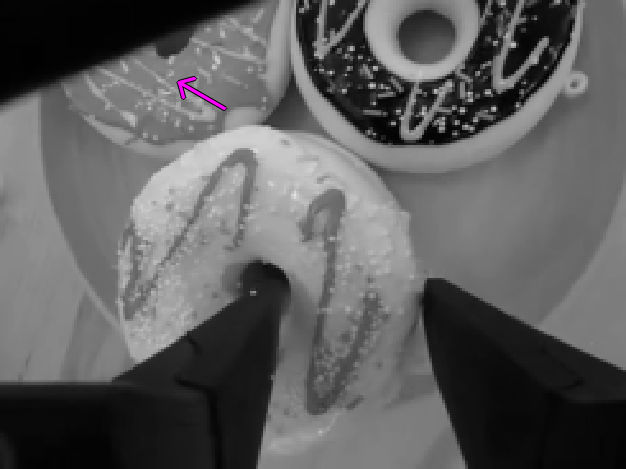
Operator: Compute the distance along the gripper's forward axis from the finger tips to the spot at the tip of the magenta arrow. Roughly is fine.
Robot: Around 5 centimetres.
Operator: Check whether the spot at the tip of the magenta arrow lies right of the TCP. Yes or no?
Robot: No.
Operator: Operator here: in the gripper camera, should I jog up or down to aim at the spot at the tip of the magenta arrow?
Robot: Up.
